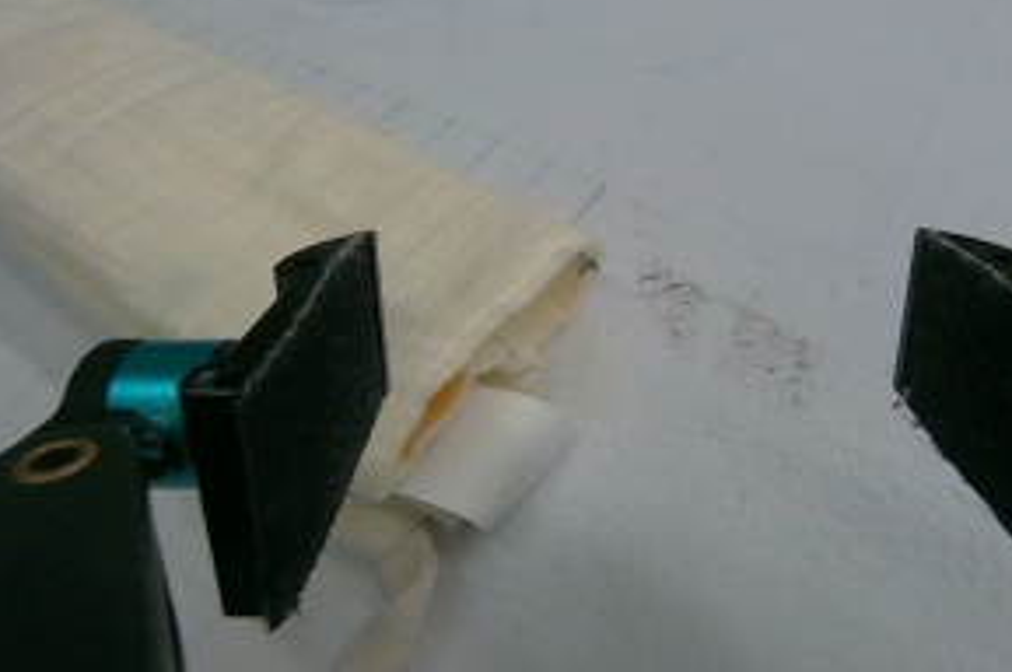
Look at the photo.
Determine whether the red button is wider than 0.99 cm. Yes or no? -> I can't find the red button in this picture.
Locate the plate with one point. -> This image doesn't seem to have a plate in it.
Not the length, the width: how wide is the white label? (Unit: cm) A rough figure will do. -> 2 cm
